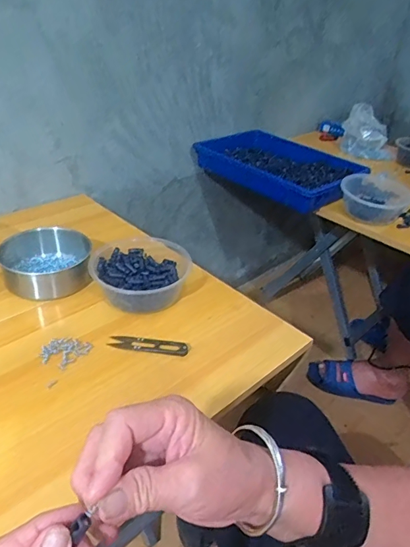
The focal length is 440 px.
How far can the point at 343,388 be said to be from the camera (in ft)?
3.507

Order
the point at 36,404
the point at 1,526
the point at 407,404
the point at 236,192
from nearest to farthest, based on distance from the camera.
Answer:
the point at 1,526
the point at 36,404
the point at 407,404
the point at 236,192

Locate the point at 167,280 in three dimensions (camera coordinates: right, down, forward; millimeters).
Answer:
(-53, 10, 622)

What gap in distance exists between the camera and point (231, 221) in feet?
4.125

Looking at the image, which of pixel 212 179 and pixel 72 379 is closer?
pixel 72 379

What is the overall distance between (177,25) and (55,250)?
1.652 ft

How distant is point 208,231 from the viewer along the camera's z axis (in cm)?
120.0

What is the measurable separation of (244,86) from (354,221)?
43.5 cm

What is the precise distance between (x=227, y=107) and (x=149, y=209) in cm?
29.9

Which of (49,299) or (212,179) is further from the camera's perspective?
(212,179)

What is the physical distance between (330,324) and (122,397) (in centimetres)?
94.0

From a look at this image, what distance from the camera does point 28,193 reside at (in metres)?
0.805

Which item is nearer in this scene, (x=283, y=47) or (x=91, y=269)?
(x=91, y=269)

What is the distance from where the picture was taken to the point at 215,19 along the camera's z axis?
0.877 meters

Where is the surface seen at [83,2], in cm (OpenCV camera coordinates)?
(-19.8, -44.1, 71.1)

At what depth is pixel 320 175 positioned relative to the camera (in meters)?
0.938

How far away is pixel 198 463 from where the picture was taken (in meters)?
0.229

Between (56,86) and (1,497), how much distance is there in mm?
642

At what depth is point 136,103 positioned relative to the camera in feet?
2.844

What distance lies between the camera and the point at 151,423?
23.8 cm

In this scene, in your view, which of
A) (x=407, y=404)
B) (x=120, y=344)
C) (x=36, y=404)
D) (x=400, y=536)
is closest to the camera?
(x=400, y=536)

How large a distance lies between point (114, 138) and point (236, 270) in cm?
61.2

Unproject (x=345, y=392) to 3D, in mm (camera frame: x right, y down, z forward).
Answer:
(343, 290, 1066)
